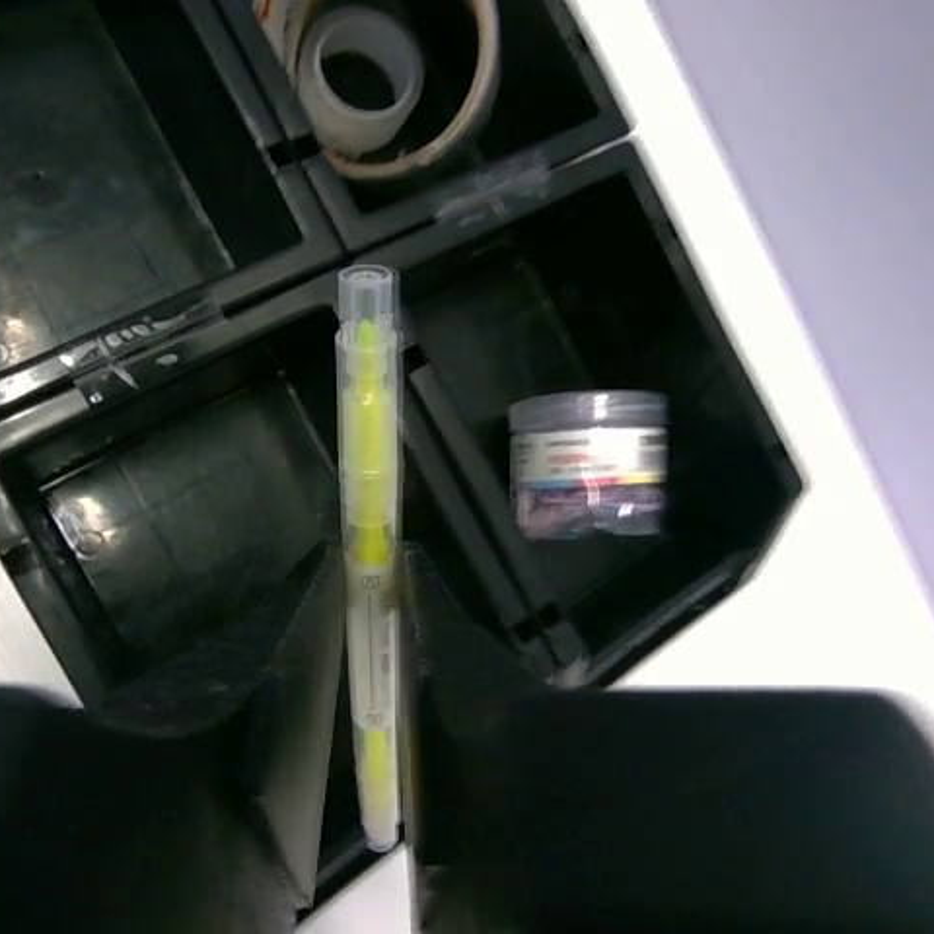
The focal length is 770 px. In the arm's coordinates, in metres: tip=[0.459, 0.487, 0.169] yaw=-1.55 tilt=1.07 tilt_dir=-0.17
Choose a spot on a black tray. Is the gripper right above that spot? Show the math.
Black tray: pixel (0, 483)
Spot straight below the gripper: (366, 559)
Offset right in the picture: about -0.076 m
Offset up in the picture: about 0.020 m
Picture right, in the arm's axes = (cos(yaw), sin(yaw)) = (cos(-1.55), sin(-1.55)) = (0.021, -1.000)
Picture up, in the arm's axes = (-sin(yaw), cos(yaw)) = (1.000, 0.021)
Move = offset right * picture right + offset up * picture up = -0.076 * (0.021, -1.000) + 0.020 * (1.000, 0.021) = (0.018, 0.076) m
Target = tip + move = (0.459, 0.487) + (0.018, 0.076) = (0.477, 0.563) m
Distance to move = sqrt(0.018^2 + 0.076^2) = 0.078 m
Lined up (within 0.02 m)? 0.078 >= 0.02, so no
